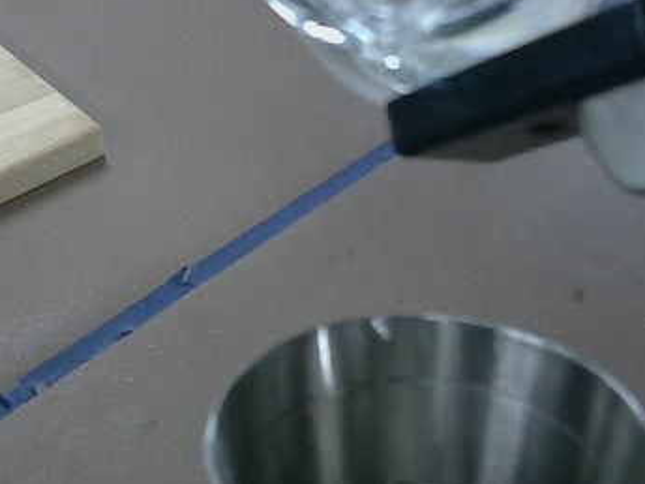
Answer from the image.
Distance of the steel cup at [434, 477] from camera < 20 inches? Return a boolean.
true
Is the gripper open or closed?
It looks at least partly open, as it seems to be holding a clear object, though only part of the gripper is in view.
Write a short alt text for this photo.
Gripper with a clear object near a metal cup
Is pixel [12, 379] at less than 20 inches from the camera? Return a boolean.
true
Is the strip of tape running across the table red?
No, it's blue.
